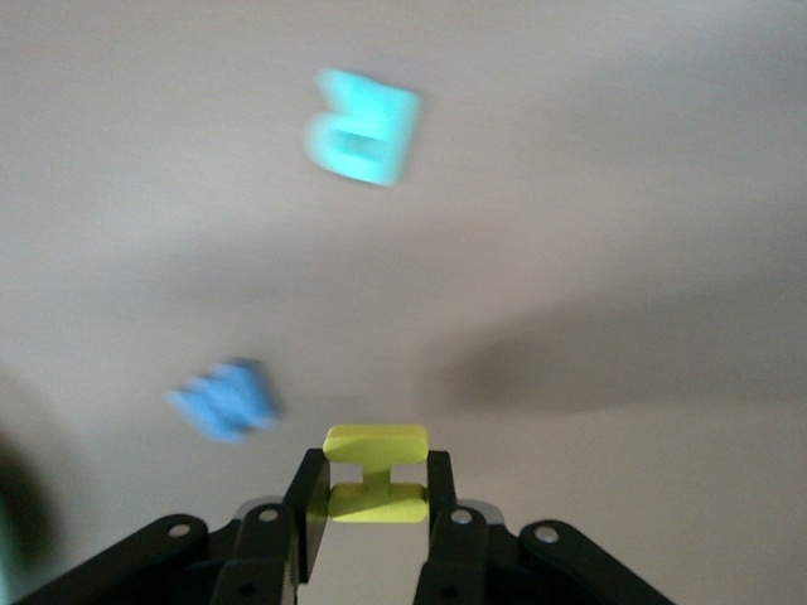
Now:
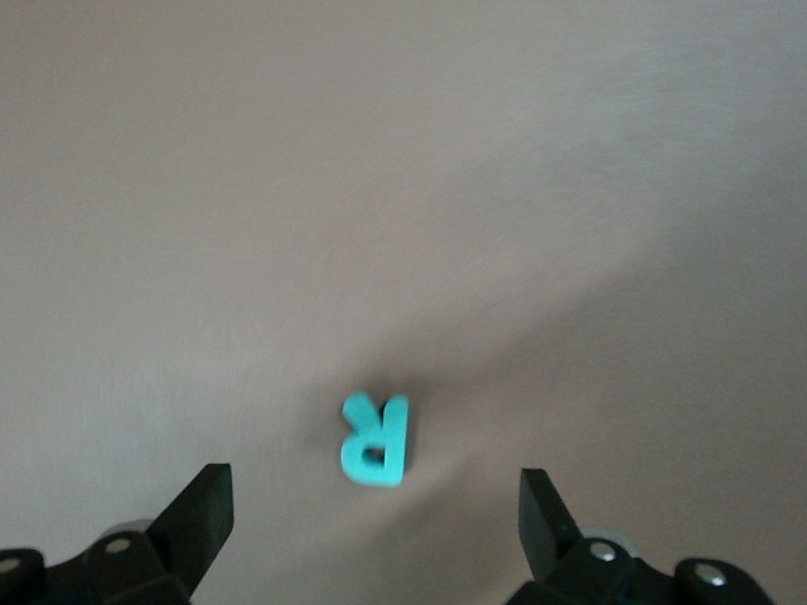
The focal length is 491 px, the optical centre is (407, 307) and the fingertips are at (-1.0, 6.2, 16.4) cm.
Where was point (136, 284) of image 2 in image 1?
out of view
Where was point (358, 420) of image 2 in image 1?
[352, 102]
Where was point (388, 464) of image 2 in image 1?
[374, 159]
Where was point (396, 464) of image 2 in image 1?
[382, 161]
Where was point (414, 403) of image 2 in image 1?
[426, 100]
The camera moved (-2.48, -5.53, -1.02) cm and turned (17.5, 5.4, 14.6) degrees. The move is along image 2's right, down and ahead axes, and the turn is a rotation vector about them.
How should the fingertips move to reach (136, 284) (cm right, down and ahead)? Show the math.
In image 1: out of view, so can't triangulate
Estimated depth ≈ 20.1 cm
Right of the camera = (x − centre x) × depth / focal length = (136 − 407) × 20.1 / 491 = -11.1 cm
Down from the camera = (y − centre y) × depth / focal length = (284 − 307) × 20.1 / 491 = -0.9 cm
From the fingertips = (right, down, depth) − fingertips = (-11.1, -0.9, 20.1) − (-1.0, 6.2, 16.4) = (-10.1, -7.1, 3.7) cm
Would closing now pinch that exact spot? no
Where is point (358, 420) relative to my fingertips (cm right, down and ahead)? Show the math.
In image 1: (352, 102)
Lens distortion: small
Without the rotation = (352, 102) rotated by (-17.5, -5.4, -14.6) degrees = (281, 284)
Parallax in y = 284 − 420 = -136 px
Pixels from centre = 284 − 307 = -23 px
Depth = (focal length × move down − pixels from centre × move ahead) / parallax = (491 × (-5.53) − (-23) × (-1.02)) / (-136) = (-2715.23 − 23.46) / (-136) = -2738.69 / (-136) = 20.1 cm
Right of the camera = (x − centre x) × depth / focal length = (358 − 407) × 20.1 / 491 = -2.0 cm
Down from the camera = (y − centre y) × depth / focal length = (420 − 307) × 20.1 / 491 = 4.6 cm
From the fingertips = (right, down, depth) − fingertips = (-2.0, 4.6, 20.1) − (-1.0, 6.2, 16.4) = (-1.0, -1.6, 3.7) cm
Would closing now pinch that exact spot? no
